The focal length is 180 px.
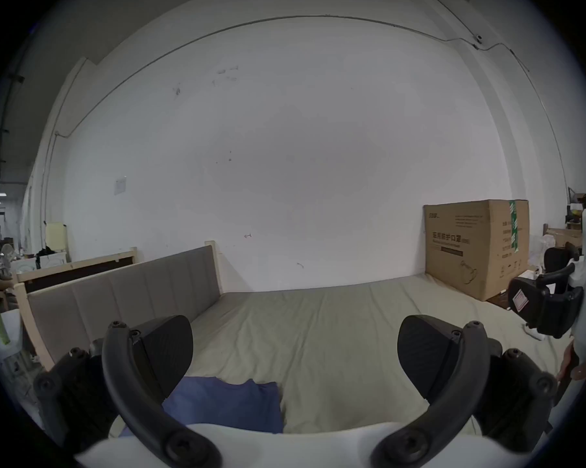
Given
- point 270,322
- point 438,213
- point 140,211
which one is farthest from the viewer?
point 140,211

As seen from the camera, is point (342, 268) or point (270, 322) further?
point (342, 268)

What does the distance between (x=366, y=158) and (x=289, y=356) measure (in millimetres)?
1186

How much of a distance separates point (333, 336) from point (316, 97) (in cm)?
145.3

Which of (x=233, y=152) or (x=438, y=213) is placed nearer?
(x=438, y=213)

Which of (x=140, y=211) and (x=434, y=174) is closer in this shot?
(x=434, y=174)

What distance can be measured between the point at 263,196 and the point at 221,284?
0.691 meters

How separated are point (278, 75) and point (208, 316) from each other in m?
1.736

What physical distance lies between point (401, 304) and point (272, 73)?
1.800 metres

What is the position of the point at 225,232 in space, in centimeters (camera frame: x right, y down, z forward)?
(-46.0, -1.2, 120.5)

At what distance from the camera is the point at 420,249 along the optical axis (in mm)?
1115

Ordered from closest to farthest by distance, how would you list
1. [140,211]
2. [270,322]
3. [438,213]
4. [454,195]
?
[270,322] → [438,213] → [454,195] → [140,211]

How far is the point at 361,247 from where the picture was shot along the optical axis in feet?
3.762

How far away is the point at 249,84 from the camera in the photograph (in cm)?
111.5

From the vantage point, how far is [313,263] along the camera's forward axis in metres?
1.175

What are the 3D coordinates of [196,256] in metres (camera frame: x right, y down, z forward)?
(-0.552, 0.131, 0.963)

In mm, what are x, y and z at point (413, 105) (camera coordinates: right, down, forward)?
(956, -1014, 1013)

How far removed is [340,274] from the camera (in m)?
1.166

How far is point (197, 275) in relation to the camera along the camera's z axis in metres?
0.935

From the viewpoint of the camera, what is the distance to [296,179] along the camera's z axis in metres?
1.146

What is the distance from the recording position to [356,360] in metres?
0.471

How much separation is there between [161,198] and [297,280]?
48.91 inches

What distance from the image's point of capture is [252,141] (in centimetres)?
114.7
